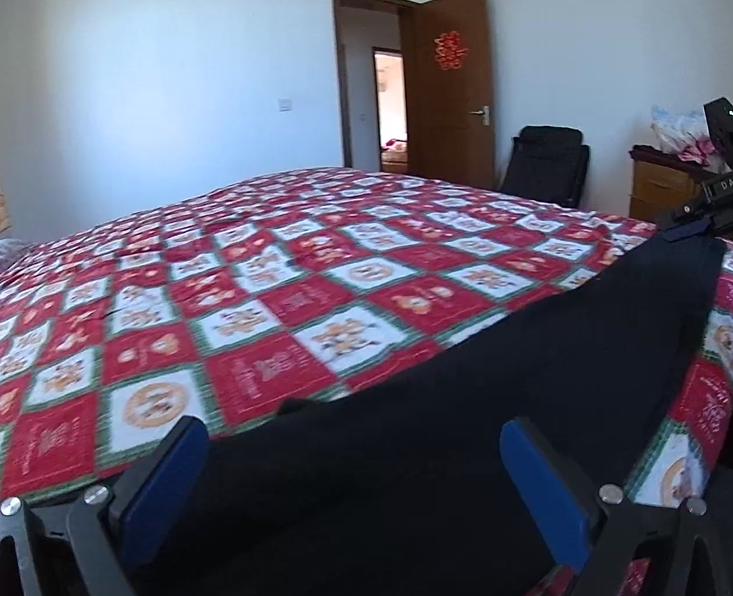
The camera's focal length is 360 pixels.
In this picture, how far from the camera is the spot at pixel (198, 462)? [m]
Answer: 0.093 meters.
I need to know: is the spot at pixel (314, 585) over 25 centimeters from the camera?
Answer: Nope.
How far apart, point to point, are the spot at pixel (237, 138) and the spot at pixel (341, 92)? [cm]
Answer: 88.7 centimeters.
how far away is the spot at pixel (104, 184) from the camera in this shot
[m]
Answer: 1.699 meters.
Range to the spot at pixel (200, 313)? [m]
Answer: 0.365 meters.
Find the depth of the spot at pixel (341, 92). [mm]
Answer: 2403 millimeters.
